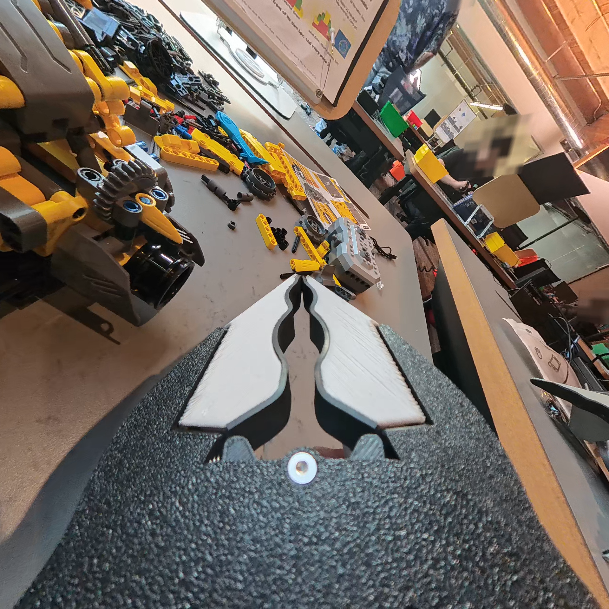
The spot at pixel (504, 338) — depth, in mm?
342 mm

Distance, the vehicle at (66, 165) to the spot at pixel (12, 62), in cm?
3.5 cm

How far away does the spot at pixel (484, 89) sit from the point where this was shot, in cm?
497.1 cm

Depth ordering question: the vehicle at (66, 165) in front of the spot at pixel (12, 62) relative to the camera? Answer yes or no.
no

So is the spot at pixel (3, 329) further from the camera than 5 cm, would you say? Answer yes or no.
yes

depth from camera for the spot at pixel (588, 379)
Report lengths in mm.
564 mm

